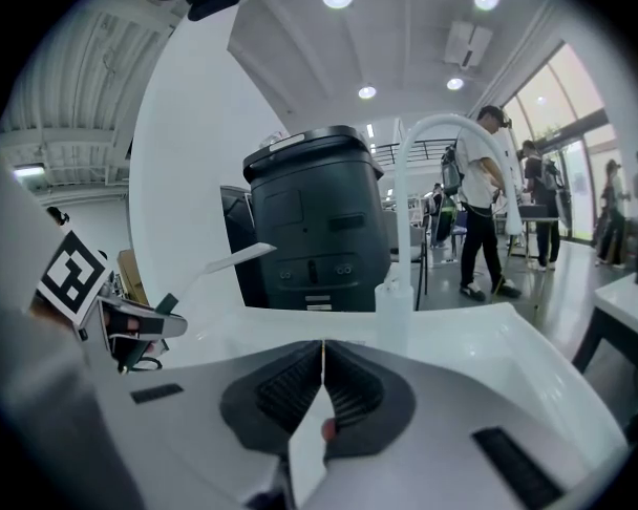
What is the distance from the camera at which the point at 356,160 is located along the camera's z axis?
0.50 metres

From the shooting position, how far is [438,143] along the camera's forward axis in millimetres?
3779

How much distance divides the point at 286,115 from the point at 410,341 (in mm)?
6639

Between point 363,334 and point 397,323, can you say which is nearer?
point 397,323

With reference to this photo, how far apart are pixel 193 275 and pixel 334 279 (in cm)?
43.7

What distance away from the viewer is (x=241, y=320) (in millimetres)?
390

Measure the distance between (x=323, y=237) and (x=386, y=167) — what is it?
5.57 meters

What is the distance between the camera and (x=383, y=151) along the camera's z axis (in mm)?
4667

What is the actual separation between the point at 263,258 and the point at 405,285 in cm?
56.9

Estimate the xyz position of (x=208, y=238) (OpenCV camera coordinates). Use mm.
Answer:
(-320, -48, 408)

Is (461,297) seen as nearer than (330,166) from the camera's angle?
No

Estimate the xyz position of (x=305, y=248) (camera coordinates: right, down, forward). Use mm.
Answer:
(-47, -25, 568)

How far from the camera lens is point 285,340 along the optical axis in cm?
30.4

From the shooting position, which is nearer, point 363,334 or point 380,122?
point 363,334

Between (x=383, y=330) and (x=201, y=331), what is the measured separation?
1.444 feet

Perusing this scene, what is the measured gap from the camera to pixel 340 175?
0.51 meters

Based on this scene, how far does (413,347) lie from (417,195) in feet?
19.30

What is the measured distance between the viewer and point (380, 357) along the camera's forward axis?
72mm

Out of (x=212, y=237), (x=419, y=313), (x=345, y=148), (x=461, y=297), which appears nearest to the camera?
(x=419, y=313)

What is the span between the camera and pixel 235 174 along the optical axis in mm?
1051

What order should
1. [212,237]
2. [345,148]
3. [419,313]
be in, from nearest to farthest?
[419,313] < [212,237] < [345,148]

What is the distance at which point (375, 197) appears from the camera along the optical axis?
1.727 feet

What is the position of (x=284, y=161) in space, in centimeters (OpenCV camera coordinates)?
(-12.8, -34.7, 53.4)
